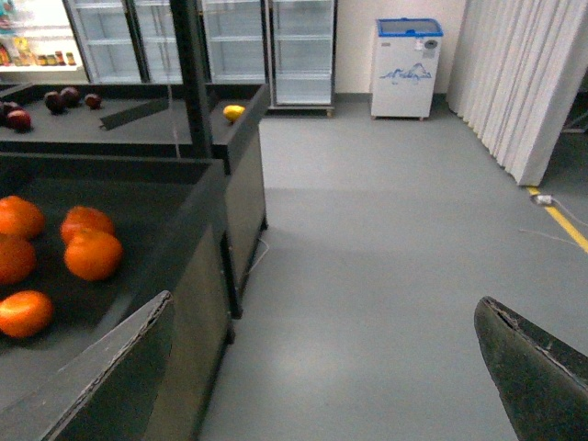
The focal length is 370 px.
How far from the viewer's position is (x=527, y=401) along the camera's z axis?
0.263 ft

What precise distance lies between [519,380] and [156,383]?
0.280 ft

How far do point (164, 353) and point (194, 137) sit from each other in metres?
0.956

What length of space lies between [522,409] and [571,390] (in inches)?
0.64

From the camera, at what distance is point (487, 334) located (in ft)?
0.308

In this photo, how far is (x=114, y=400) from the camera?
0.072 meters

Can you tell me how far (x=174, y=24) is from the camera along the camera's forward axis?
2.783 feet

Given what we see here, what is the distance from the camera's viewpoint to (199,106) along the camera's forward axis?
935mm

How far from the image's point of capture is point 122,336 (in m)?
0.078

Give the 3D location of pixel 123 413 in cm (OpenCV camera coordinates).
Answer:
(-3.6, 4.0, 7.6)

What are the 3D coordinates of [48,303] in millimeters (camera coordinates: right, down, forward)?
(-430, 138, 633)

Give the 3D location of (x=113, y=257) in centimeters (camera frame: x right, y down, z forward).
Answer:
(-36.2, 6.5, 72.7)

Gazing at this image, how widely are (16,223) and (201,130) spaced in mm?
471

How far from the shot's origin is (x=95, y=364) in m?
0.071

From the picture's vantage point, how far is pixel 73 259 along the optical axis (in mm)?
694

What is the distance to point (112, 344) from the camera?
0.249 feet

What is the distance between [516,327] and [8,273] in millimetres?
858
